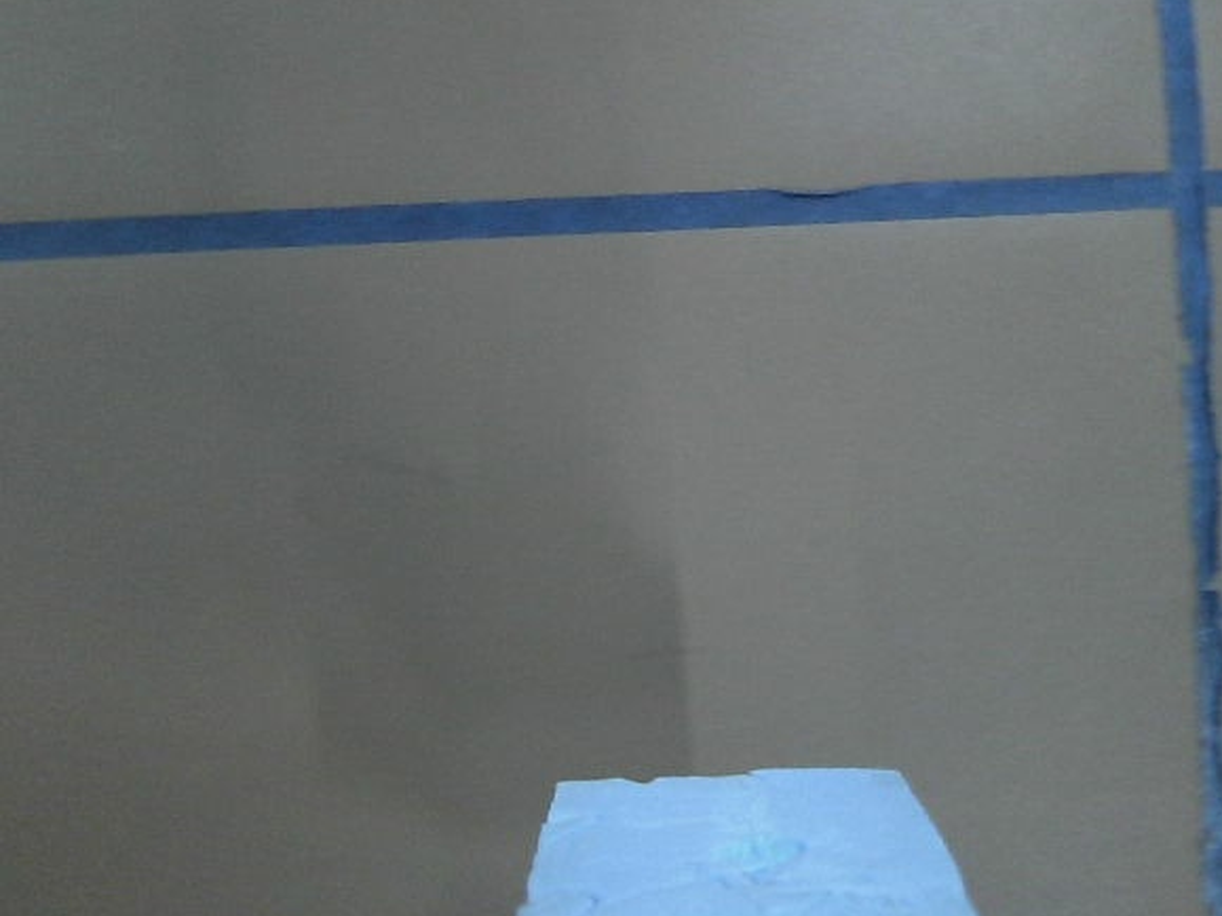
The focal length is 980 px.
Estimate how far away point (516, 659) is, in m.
0.256
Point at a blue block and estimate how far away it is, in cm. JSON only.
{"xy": [613, 887], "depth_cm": 14.4}
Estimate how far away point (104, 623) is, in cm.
25.3
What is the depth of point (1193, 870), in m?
0.258
